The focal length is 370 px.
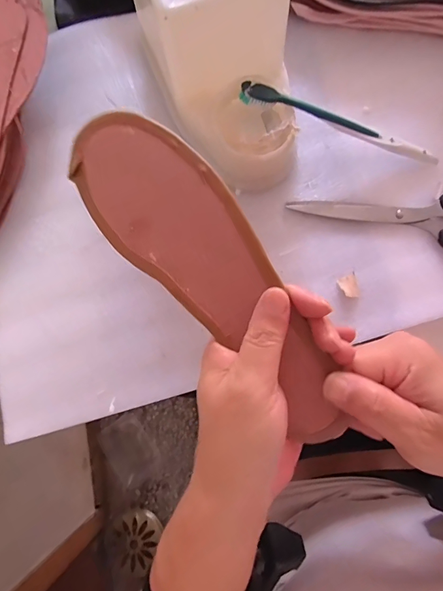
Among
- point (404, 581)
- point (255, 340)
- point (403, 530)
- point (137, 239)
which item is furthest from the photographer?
point (403, 530)

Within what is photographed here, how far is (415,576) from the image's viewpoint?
0.931ft

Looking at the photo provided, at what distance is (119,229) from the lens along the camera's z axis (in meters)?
0.241

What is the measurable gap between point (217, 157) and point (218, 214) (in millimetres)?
117

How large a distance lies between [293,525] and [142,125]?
1.258ft

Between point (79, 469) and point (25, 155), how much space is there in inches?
28.37

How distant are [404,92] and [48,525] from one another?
0.829 metres

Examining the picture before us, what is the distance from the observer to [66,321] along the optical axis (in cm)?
31.7

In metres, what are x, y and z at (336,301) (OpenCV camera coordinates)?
(0.097, 0.005, 0.311)

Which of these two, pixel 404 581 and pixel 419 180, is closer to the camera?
pixel 404 581

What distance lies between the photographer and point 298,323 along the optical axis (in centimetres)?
22.6

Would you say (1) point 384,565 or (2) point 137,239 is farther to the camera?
(1) point 384,565

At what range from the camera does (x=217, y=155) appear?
0.323 meters

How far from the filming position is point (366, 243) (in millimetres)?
320

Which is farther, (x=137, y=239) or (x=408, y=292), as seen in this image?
(x=408, y=292)

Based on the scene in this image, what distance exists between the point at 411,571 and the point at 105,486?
797 mm

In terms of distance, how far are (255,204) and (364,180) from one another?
103 mm

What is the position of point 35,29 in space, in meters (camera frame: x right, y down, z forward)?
(-0.167, -0.240, 0.344)

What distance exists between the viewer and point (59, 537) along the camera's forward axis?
0.705 meters

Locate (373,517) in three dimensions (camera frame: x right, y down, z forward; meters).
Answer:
(0.140, 0.203, 0.340)

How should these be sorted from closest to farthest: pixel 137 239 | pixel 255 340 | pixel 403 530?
pixel 255 340, pixel 137 239, pixel 403 530

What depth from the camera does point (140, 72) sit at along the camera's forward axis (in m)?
0.366

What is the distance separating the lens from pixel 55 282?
0.326 meters
